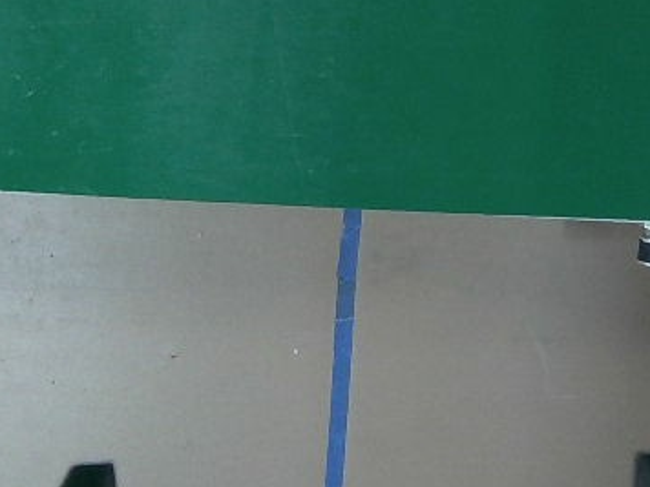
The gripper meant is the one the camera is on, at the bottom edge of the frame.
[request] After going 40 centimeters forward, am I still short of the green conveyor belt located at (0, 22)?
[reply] no
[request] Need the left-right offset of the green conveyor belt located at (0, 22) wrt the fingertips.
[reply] left: 148 millimeters
